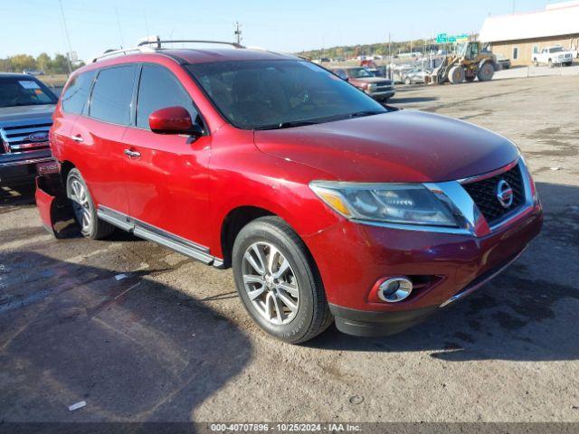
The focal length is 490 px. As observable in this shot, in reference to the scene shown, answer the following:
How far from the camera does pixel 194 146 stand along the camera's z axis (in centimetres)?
346

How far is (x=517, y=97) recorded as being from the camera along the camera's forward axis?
20234 mm

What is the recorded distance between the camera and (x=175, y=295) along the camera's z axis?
3.97 meters

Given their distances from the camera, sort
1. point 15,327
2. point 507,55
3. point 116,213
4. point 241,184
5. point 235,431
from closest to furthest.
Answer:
point 235,431
point 241,184
point 15,327
point 116,213
point 507,55

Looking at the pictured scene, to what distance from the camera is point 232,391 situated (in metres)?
2.74

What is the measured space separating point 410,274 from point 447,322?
3.14 ft

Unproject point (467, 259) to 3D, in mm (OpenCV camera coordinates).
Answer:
(950, 225, 2596)

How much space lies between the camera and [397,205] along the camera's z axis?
8.45 ft

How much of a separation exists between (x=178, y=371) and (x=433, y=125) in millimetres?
2403

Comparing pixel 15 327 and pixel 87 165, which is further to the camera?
pixel 87 165

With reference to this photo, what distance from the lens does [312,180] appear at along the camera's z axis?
8.82 feet

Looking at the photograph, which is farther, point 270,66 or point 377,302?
point 270,66

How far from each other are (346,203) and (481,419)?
1.27 meters

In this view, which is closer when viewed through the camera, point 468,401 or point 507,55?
point 468,401

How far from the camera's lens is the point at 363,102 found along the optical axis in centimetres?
425

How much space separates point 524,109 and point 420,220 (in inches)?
587

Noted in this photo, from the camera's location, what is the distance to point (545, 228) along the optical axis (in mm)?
4859

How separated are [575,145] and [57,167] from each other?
874 cm

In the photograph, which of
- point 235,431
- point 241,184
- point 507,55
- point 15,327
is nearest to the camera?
point 235,431

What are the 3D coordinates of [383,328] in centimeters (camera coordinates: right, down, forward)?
(52, 62, 271)

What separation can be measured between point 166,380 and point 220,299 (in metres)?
1.03

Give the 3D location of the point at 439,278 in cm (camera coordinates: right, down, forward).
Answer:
(80, 33, 260)

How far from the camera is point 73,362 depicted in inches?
123
